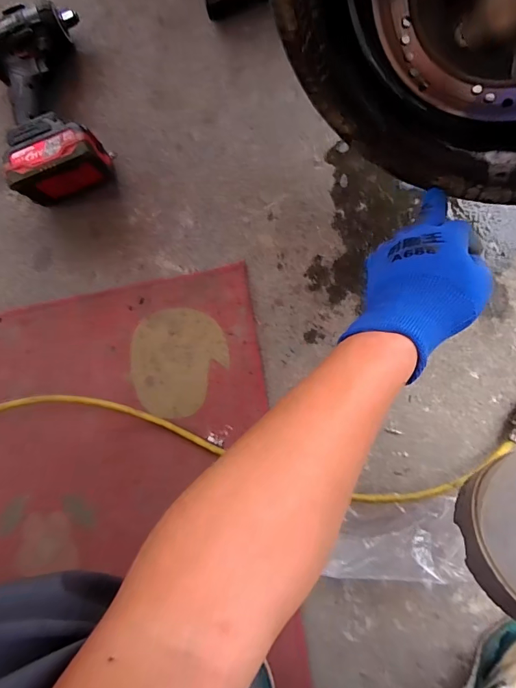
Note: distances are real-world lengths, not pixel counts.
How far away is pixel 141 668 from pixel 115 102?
57.9 centimetres

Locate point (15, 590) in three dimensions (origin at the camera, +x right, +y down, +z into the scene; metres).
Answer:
(-0.138, 0.139, 0.224)

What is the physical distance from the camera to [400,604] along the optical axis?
18.77 inches

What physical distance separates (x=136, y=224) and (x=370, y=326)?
0.36 m

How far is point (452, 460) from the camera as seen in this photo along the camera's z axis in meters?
0.48

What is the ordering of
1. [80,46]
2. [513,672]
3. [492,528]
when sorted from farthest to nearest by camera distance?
[80,46] → [513,672] → [492,528]

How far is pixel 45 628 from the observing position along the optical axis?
20.2cm

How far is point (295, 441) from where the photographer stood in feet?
0.77

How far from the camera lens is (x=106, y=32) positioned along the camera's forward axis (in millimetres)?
492

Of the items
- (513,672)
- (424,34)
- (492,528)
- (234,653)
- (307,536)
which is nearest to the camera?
(234,653)

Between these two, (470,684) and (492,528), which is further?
(470,684)

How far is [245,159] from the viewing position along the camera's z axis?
49.4 cm

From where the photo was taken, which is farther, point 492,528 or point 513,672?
point 513,672

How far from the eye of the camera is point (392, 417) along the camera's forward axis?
0.49 meters

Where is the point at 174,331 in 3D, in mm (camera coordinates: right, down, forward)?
(-110, -18, 514)

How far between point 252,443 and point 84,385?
1.300 ft

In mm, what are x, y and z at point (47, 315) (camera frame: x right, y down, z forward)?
(-285, -39, 516)

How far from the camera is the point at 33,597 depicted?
0.22 m

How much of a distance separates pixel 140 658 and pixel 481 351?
1.513 ft

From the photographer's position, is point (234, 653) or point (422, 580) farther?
point (422, 580)

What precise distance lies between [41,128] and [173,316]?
0.889ft

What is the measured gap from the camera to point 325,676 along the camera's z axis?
1.557 ft

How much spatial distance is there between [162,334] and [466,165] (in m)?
0.38
